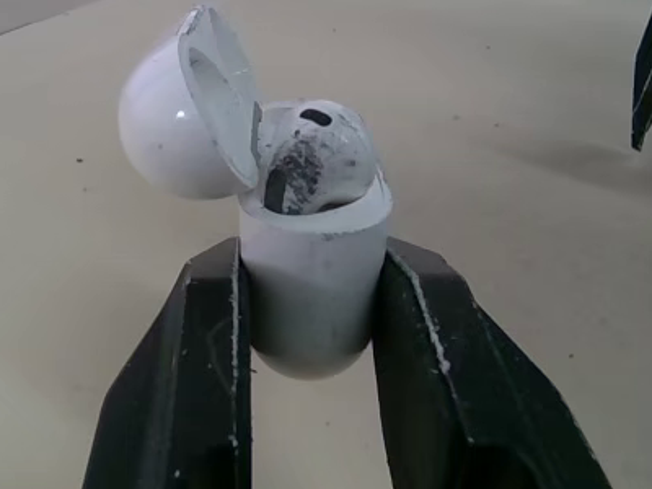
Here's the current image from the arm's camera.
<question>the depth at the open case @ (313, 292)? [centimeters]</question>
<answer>approximately 8.0 cm</answer>
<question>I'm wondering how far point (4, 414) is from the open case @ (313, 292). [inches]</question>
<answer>approximately 3.8 in</answer>
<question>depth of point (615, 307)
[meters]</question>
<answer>approximately 0.200 m</answer>
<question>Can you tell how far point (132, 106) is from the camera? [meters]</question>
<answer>approximately 0.071 m</answer>
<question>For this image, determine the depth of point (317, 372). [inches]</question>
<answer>approximately 3.5 in</answer>
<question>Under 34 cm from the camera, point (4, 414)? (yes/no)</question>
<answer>yes</answer>
